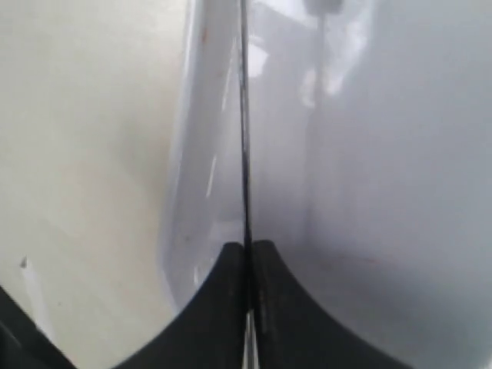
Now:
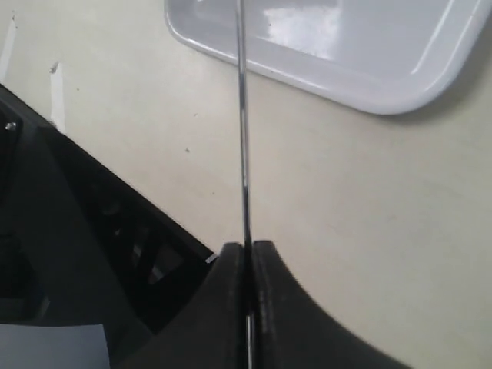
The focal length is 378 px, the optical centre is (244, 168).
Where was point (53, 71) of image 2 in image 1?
[23, 265]
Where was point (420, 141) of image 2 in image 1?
out of view
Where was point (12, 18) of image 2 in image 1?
out of view
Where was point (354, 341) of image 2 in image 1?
on the gripper
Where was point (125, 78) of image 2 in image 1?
[122, 320]
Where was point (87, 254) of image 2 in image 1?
out of view
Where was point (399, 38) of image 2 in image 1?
out of view
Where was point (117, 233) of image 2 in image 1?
out of view
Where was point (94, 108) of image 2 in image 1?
[89, 338]
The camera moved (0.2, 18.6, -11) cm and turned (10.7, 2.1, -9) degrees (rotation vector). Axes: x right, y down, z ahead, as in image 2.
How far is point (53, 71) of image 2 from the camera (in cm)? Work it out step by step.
In image 1: (23, 265)
Lens distortion: small
With the camera's turn undone = (23, 265) rotated by (-10.7, -2.1, 9) degrees = (-30, 307)
Parallax in y = 307 − 71 = 236 px
Pixels from centre = 307 − 168 = 139 px
Depth = (focal length × move down − pixels from centre × move ahead) / parallax = (378 × 18.6 − 139 × (-11)) / 236 = (7030.8 − (-1529)) / 236 = 8559.8 / 236 = 36.3 cm
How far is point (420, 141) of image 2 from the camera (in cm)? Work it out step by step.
In image 1: out of view, so can't triangulate
Depth by eye ≈ 18.2 cm
